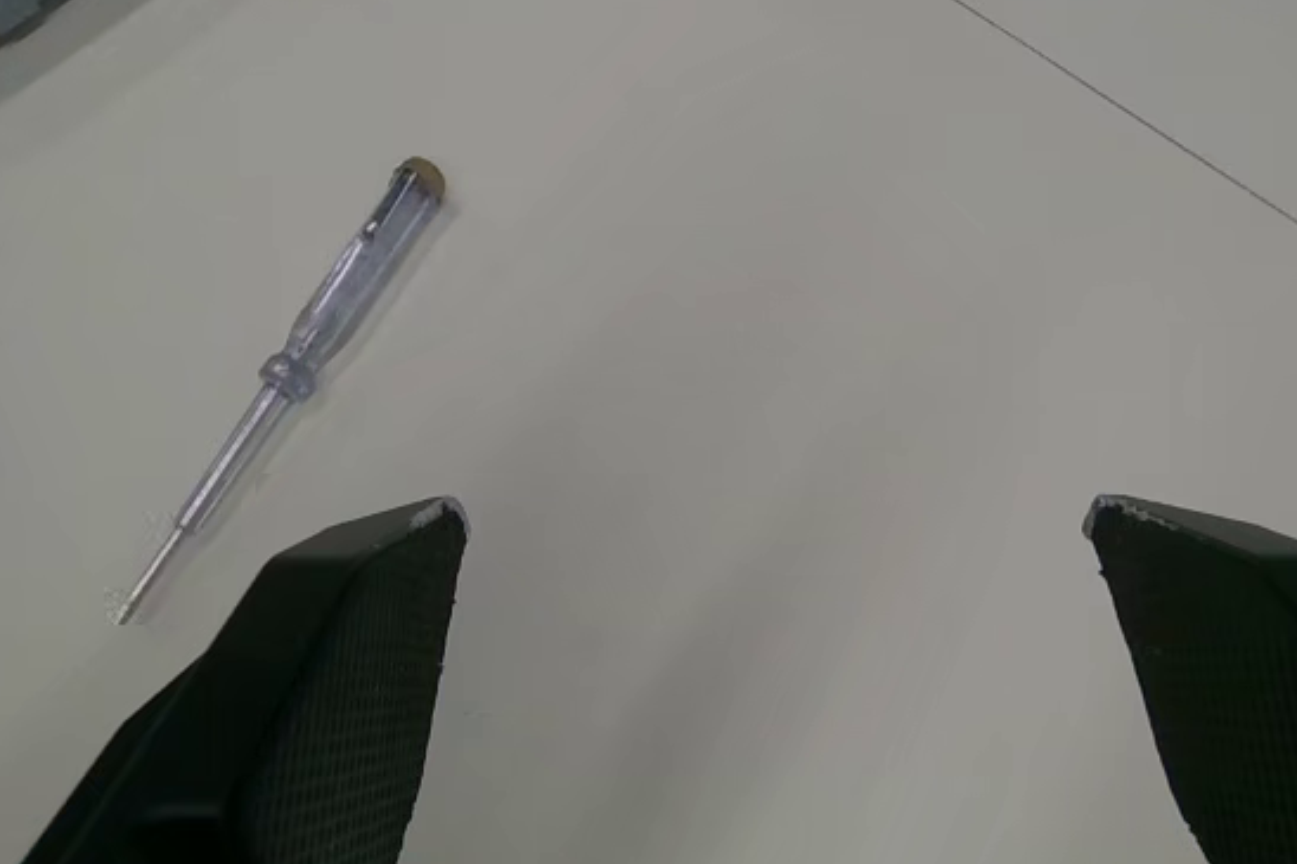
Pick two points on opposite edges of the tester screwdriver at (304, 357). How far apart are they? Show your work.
True size ≈ 12.9 cm
Edge pixels: (126, 621), (434, 166)
Apparent size = sqrt((434 - 126)^2 + (621 - 166)^2) = 549 px
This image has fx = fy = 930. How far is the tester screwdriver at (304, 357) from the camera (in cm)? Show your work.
Depth = focal length * true size / apparent size = 930 * 12.9 / 549 = 21.9 cm
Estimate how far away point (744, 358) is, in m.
0.245
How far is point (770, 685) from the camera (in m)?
0.215
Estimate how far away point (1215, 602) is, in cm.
7.9
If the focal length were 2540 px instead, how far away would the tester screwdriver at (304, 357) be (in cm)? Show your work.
Depth = focal length * true size / apparent size = 2540 * 12.9 / 549 = 59.7 cm
